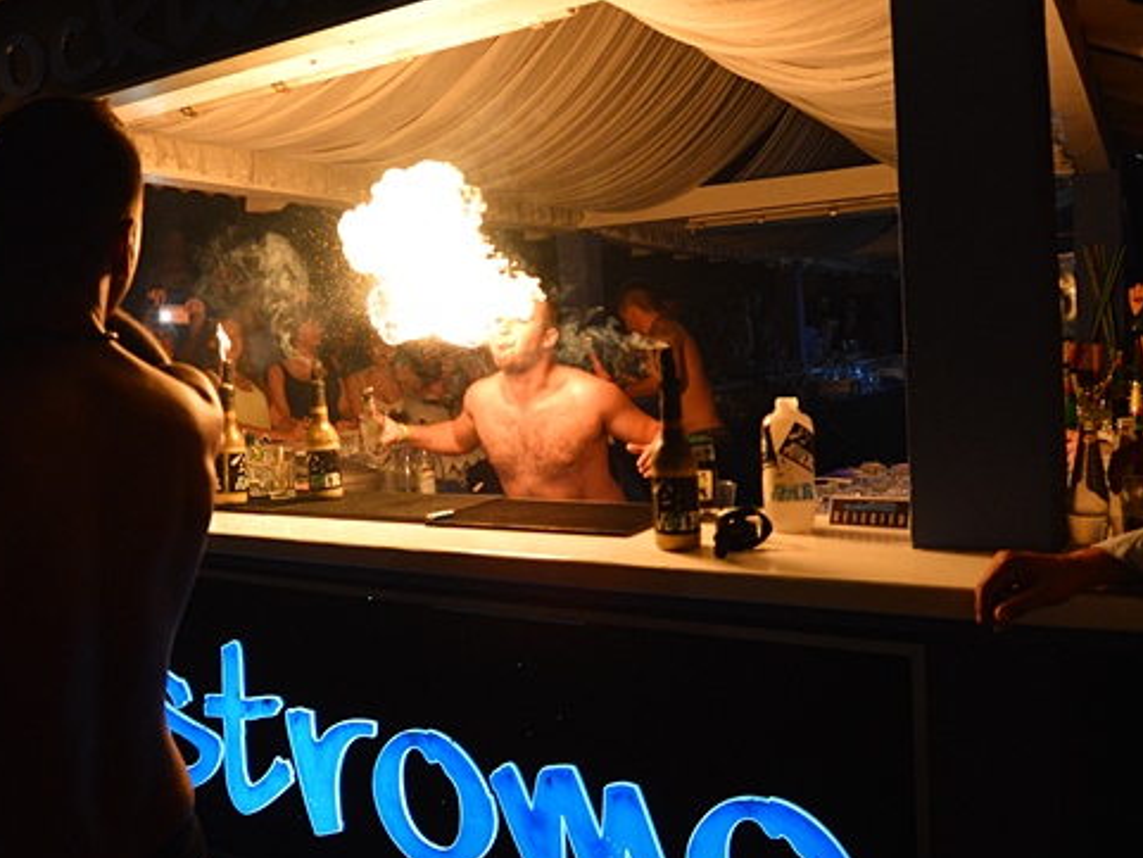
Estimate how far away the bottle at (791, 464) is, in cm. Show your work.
Endpoints: (786, 396), (790, 533)
True size ≈ 25.3 cm
Apparent size = √((790 - 786)² + (533 - 396)²) = 137 px
Focal length ≈ 1010 px
Depth = focal length × true size / apparent size = 1010 × 25.3 / 137 = 186.5 cm
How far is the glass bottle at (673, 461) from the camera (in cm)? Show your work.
Endpoints: (668, 347), (678, 552)
True size ≈ 36.2 cm
Apparent size = √((678 - 668)² + (552 - 347)²) = 205 px
Depth = focal length × true size / apparent size = 1010 × 36.2 / 205 = 178.4 cm
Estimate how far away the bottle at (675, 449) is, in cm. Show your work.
Endpoints: (667, 346), (678, 552)
True size ≈ 36.3 cm
Apparent size = √((678 - 667)² + (552 - 346)²) = 206 px
Depth = focal length × true size / apparent size = 1010 × 36.3 / 206 = 178.0 cm
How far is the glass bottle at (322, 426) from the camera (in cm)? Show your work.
Endpoints: (319, 366), (327, 498)
True size ≈ 34.1 cm
Apparent size = √((327 - 319)² + (498 - 366)²) = 132 px
Depth = focal length × true size / apparent size = 1010 × 34.1 / 132 = 260.9 cm
